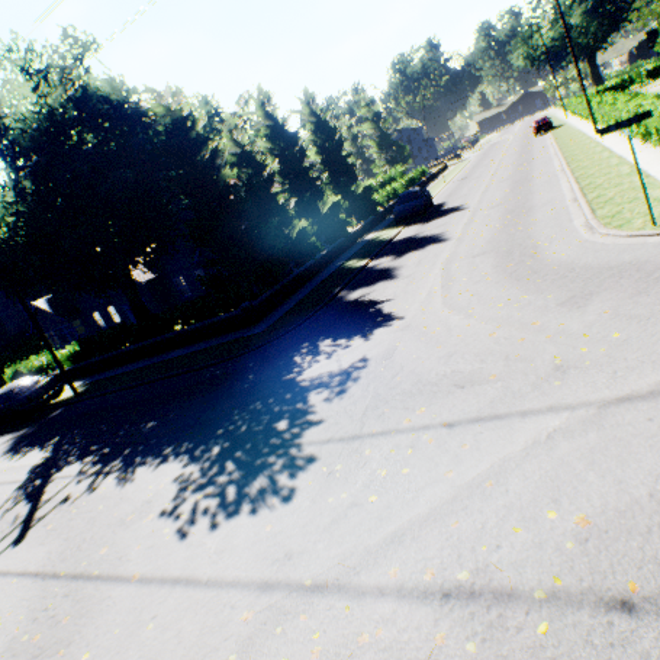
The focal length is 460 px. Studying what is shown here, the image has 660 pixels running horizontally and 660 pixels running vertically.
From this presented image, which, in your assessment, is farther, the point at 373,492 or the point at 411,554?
the point at 373,492

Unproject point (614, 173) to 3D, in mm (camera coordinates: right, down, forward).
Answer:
(10497, -5836, 16790)

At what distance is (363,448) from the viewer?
7.28 m

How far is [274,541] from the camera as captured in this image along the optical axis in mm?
6184

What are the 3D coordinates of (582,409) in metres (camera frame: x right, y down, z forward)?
(3.16, 0.97, 5.96)

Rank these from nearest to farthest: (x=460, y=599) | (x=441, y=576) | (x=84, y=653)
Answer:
(x=460, y=599) → (x=441, y=576) → (x=84, y=653)

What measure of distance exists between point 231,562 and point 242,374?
296 inches

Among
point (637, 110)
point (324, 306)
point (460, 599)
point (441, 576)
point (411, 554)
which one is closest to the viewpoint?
point (460, 599)

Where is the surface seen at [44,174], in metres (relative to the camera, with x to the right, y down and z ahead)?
(-11.72, -6.41, 18.39)

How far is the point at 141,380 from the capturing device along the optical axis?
59.0ft

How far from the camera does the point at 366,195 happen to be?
108 feet

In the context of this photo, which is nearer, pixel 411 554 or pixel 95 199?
pixel 411 554

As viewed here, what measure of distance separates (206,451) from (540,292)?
767 centimetres

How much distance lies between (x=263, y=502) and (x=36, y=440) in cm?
1339

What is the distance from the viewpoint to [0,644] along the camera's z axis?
262 inches

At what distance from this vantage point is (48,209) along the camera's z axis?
2185 centimetres

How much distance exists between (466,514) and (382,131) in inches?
2984

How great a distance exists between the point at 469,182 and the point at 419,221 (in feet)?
36.2

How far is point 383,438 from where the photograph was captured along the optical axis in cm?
730

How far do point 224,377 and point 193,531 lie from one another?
7.03m

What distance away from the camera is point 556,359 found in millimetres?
7269

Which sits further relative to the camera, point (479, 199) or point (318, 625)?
point (479, 199)

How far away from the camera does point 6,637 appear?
22.1 feet
